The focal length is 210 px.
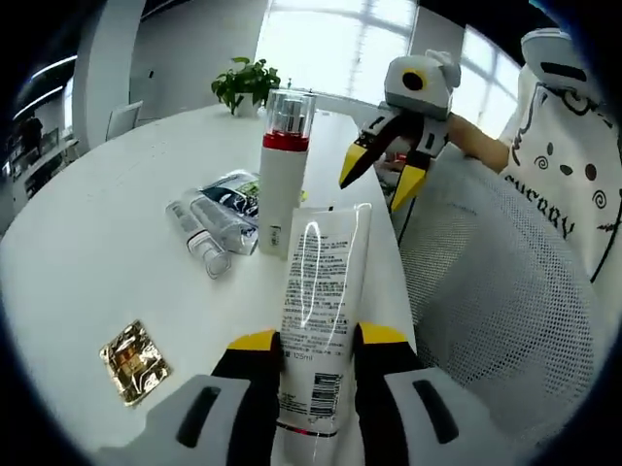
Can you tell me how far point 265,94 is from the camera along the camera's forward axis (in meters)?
0.82

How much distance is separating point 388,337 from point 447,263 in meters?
0.19

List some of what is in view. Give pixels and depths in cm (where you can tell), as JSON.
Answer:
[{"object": "dark sachet", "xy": [233, 192], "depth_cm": 29.8}, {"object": "white shirt", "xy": [569, 146]}, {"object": "gold foil packet", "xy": [134, 361]}, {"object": "potted plant", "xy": [248, 83], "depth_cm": 72.6}, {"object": "white tube", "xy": [313, 282], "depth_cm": 11.1}, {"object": "white table", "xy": [87, 243]}]

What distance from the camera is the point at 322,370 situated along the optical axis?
8.8cm

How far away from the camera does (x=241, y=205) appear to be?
0.28 metres

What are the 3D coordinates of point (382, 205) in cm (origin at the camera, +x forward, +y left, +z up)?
(36.6, -12.4, 5.0)

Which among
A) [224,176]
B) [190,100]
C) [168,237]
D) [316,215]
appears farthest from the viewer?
[190,100]

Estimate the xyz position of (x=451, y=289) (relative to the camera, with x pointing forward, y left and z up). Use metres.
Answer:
(0.201, -0.164, -0.070)

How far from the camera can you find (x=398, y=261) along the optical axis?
25.4 cm

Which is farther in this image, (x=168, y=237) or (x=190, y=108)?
(x=190, y=108)

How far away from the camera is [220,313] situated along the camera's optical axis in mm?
157

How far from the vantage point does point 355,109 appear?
2.04 m

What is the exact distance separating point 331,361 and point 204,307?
0.13m

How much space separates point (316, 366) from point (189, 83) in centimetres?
317.2

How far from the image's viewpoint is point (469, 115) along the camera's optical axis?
183.5cm

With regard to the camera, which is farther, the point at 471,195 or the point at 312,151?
the point at 312,151

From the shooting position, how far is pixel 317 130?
0.80 meters

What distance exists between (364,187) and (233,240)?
0.972ft
